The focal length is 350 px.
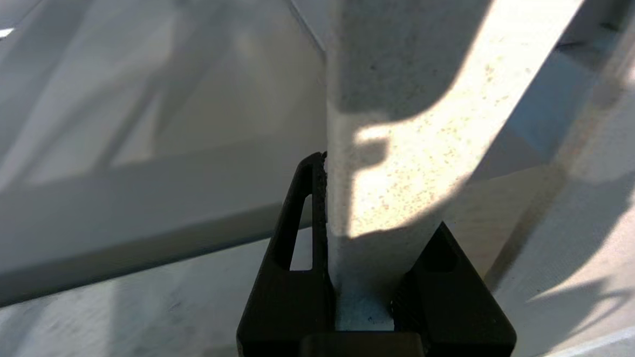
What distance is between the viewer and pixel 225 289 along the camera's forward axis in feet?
0.378

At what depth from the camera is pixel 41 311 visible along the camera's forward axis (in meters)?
0.112

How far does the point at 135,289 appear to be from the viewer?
11.6 cm

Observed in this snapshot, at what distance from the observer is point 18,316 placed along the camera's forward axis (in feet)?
0.365

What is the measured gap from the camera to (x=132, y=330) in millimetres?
108

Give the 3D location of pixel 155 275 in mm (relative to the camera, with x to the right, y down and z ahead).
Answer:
(-56, 33, 120)

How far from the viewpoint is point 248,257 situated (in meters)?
0.123

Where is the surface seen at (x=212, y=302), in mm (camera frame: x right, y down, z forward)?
(-34, 40, 113)

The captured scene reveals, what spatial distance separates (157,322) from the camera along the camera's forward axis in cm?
10.9

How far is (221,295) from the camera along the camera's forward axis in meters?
0.114

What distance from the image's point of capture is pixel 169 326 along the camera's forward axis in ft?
0.356

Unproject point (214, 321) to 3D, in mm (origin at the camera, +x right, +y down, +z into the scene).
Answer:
(-32, 45, 109)
